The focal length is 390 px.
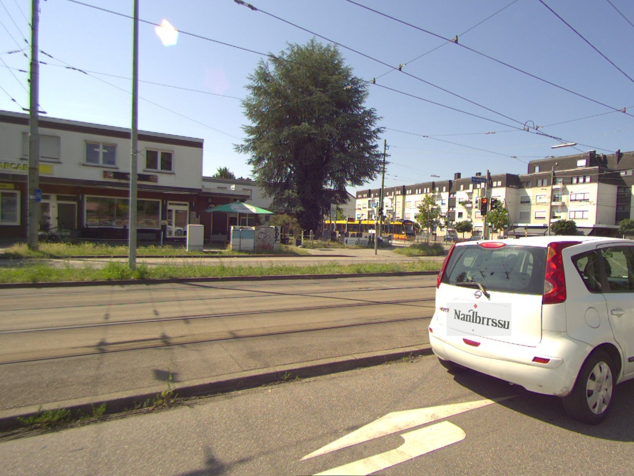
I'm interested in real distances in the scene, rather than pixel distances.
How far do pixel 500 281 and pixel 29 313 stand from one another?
676 centimetres

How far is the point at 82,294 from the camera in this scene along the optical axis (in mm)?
7936

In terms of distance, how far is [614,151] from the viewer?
62426mm

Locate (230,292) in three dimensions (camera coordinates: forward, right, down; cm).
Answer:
(875, -190, 116)

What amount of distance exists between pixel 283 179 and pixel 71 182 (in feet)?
62.3

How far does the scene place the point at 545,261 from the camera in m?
3.23

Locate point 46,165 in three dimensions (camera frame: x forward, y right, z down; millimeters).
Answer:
(23312, -15455, -3985)

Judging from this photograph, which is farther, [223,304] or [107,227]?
[107,227]

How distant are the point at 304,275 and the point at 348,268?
1.87 meters

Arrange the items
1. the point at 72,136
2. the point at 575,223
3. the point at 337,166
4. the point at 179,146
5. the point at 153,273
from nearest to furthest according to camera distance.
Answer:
the point at 153,273, the point at 72,136, the point at 179,146, the point at 337,166, the point at 575,223

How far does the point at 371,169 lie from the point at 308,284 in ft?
98.1

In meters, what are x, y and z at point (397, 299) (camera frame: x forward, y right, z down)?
(8.51, 1.78, 1.30)

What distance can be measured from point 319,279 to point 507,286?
8029mm

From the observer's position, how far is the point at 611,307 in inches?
130

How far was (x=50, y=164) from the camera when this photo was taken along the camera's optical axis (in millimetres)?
23390

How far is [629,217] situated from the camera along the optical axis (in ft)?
183

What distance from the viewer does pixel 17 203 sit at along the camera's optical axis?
24.4 meters

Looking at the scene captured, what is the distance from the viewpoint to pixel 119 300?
7.56 meters

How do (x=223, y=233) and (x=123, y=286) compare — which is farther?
(x=223, y=233)

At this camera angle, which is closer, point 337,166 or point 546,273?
point 546,273

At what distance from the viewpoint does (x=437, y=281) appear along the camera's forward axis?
4.13m

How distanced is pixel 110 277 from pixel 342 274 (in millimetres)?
6319

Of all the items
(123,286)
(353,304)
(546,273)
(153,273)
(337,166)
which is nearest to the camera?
(546,273)
